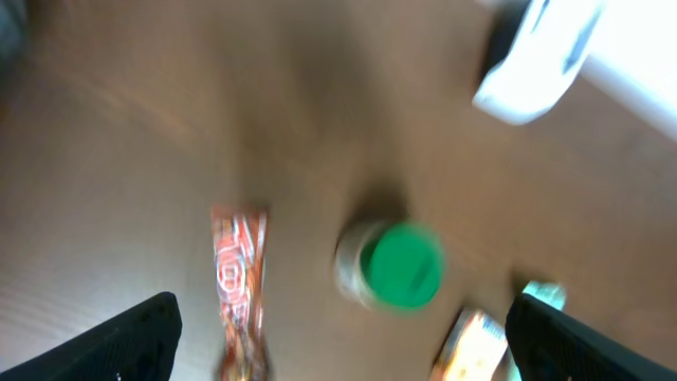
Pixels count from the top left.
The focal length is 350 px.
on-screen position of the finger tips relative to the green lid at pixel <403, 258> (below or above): below
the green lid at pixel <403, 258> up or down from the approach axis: down
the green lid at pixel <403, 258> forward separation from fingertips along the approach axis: 149 mm
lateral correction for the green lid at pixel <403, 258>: right
